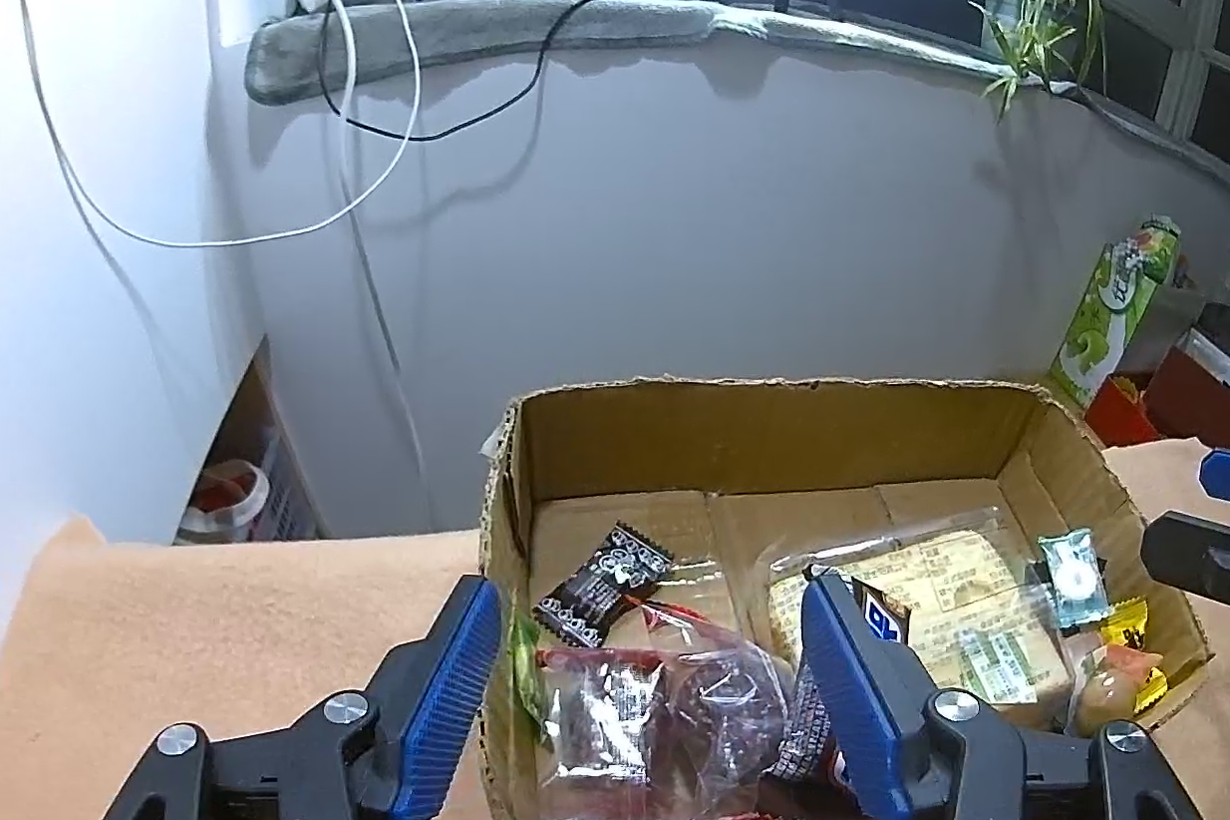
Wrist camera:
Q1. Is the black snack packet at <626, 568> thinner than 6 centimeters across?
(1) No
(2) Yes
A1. 2

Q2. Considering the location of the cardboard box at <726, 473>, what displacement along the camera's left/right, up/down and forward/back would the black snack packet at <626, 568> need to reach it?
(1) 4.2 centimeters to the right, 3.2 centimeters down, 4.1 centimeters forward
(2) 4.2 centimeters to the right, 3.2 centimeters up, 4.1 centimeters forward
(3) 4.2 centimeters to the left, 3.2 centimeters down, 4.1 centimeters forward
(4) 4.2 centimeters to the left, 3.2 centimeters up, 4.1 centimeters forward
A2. 2

